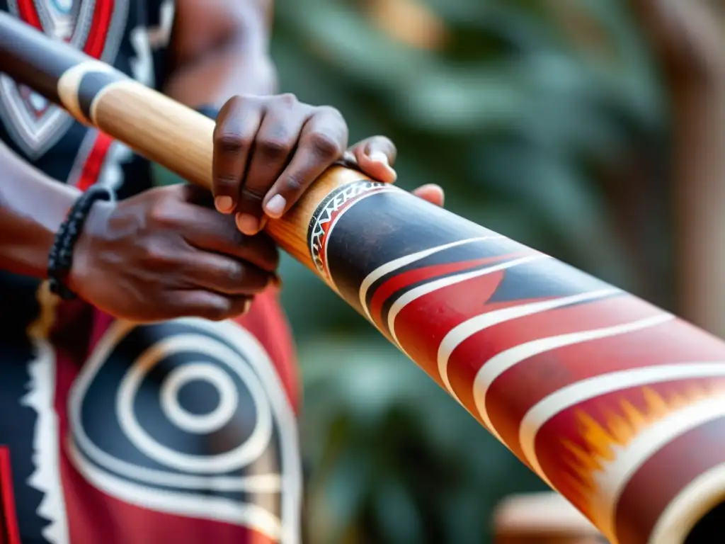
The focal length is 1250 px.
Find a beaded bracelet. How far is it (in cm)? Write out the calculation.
Position in the image: (69, 240)
Opposite edges: (51, 291), (93, 186)
Span in the image = √((93 − 51)² + (291 − 186)²) = 113 px
Physical span ≈ 7.0 cm
Depth = focal length × physical span / span in the image = 1250 × 7.0 / 113 = 77.4 cm
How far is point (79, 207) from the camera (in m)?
0.784
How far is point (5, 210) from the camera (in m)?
0.783
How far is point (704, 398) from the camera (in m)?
0.562
